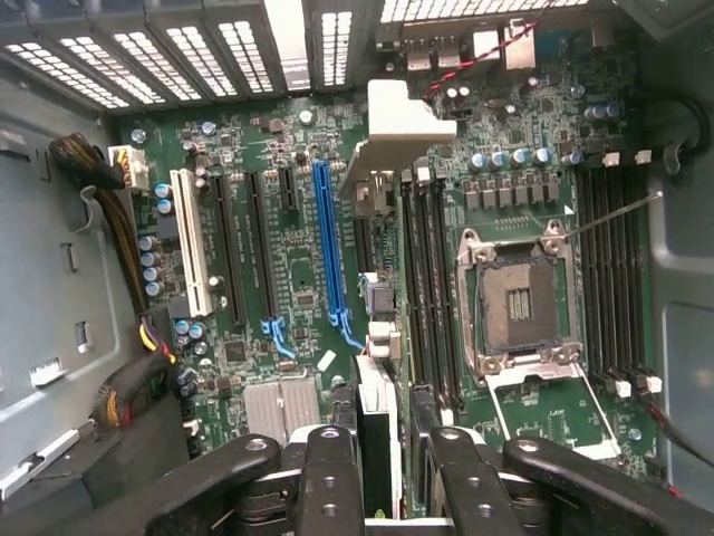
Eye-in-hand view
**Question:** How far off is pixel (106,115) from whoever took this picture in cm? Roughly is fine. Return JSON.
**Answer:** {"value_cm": 25}

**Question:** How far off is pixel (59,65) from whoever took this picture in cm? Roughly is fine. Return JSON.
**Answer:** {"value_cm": 18}

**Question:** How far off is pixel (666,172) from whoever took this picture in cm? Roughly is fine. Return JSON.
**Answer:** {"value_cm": 27}

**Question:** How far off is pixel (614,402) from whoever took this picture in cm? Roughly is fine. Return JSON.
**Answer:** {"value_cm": 29}

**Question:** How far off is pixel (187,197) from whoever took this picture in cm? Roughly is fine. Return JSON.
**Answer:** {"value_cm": 25}

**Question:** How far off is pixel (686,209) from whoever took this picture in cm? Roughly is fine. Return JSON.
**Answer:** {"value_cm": 26}

